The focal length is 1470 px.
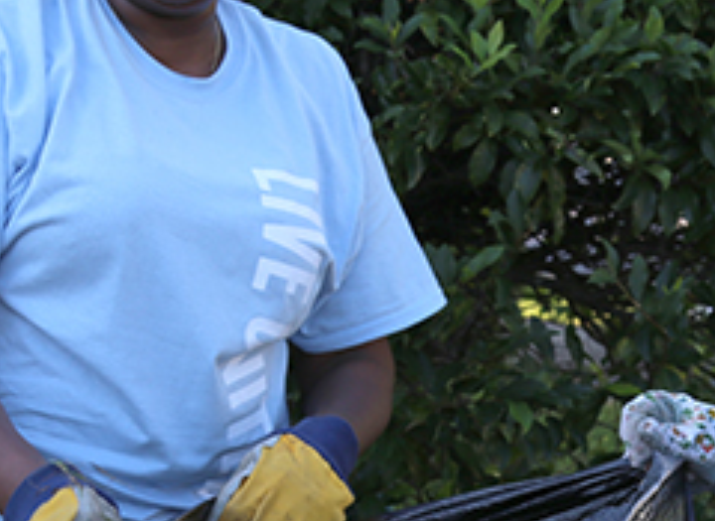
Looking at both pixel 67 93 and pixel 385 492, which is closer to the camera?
pixel 67 93

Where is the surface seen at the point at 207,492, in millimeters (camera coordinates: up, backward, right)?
(-274, -1751, -175)

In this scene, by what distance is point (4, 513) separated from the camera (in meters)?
1.49

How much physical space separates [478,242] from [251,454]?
1.33 meters

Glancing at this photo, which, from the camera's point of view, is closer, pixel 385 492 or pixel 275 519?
pixel 275 519

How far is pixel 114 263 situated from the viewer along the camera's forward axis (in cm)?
162

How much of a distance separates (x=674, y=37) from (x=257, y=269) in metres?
1.13

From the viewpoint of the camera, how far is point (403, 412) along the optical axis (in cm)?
258

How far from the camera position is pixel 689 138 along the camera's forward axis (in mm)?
2670

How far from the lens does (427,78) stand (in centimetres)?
253

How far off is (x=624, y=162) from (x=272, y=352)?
102 cm

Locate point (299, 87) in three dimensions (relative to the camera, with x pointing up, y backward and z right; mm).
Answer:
(212, -1827, -70)

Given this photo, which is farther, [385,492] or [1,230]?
[385,492]

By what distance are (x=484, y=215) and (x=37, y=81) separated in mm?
1381

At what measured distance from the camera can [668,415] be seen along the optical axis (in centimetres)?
171

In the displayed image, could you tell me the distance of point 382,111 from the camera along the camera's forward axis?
2638 mm

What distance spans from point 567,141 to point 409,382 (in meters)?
0.51

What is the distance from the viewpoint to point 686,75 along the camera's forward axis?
2.52m

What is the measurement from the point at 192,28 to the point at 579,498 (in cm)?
73

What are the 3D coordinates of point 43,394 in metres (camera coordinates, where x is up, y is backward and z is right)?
(-0.15, -1.66, -0.34)

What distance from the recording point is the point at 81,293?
1.63 metres
